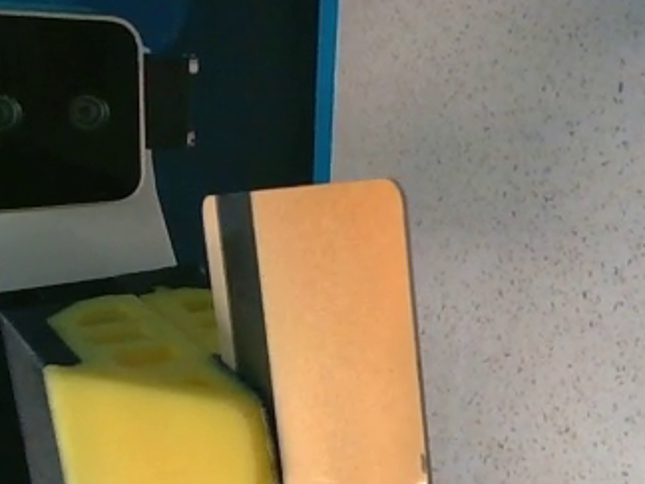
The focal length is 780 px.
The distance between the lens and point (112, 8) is 75 cm.
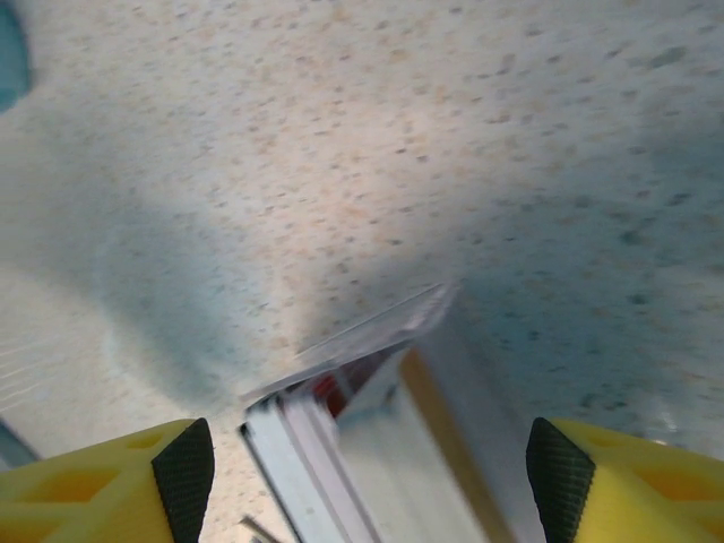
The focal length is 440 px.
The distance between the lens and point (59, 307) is 37 cm.
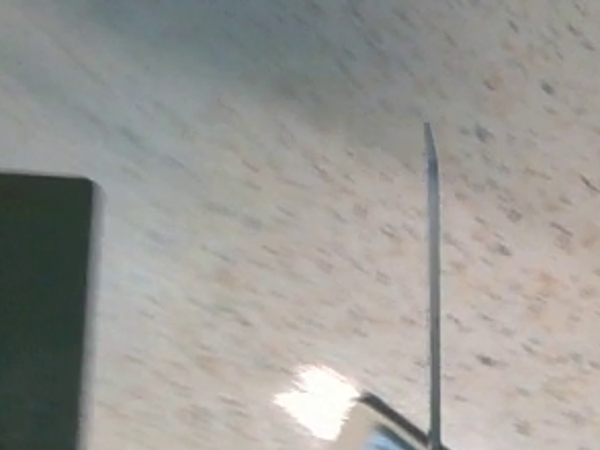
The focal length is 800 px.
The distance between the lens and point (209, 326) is 32 cm.
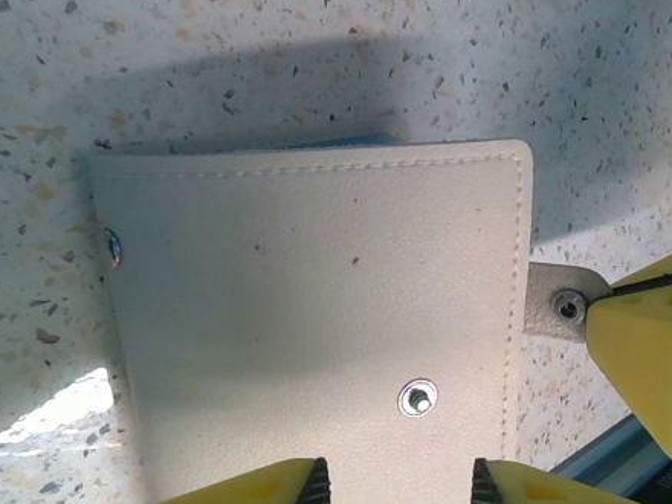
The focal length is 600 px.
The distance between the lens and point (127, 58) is 11 cm.
